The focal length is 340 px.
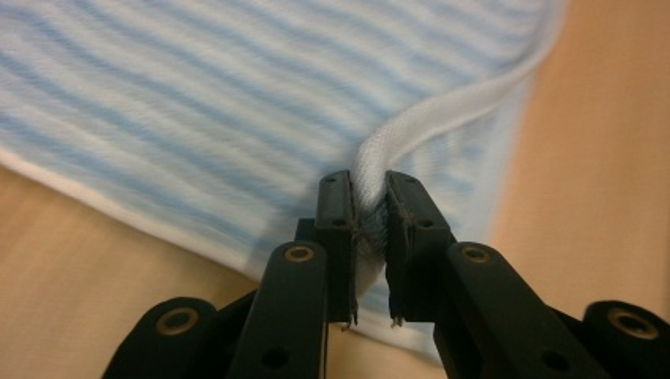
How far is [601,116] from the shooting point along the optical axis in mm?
188

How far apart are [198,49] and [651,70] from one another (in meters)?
0.264

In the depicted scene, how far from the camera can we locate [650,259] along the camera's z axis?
0.161m

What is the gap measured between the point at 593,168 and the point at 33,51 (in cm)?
26.6

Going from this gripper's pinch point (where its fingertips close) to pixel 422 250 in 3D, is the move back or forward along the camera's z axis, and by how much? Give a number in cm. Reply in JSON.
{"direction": "back", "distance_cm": 3.5}

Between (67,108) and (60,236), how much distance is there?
0.054 meters

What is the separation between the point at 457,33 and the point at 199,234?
0.555 ft

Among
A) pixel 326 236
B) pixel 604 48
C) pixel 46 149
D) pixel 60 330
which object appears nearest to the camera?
pixel 326 236

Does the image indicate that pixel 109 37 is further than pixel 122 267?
Yes

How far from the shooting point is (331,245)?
0.264ft

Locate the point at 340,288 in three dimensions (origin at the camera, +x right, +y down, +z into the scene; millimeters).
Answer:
(1, 23, 80)

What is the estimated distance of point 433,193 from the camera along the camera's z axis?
146 millimetres

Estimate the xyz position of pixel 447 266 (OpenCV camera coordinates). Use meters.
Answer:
(0.024, 0.016, 0.072)

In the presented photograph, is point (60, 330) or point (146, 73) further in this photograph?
point (146, 73)

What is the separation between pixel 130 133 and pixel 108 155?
0.012 metres

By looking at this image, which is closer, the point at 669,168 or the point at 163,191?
the point at 163,191

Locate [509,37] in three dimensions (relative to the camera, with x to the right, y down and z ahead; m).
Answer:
(0.101, -0.088, 0.197)

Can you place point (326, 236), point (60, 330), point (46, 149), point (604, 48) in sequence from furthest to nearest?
point (604, 48) → point (46, 149) → point (60, 330) → point (326, 236)

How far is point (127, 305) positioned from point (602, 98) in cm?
25.4

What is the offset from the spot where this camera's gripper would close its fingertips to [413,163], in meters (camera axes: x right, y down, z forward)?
(0.024, -0.019, 0.035)

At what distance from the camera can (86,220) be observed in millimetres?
126

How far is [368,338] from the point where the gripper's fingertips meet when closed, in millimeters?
45

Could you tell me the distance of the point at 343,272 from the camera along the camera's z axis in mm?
80

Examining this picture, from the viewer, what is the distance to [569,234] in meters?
0.157

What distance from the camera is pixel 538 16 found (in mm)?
207

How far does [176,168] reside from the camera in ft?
0.449

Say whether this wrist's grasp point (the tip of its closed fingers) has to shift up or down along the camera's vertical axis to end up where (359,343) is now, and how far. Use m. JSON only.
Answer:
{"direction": "down", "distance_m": 0.046}
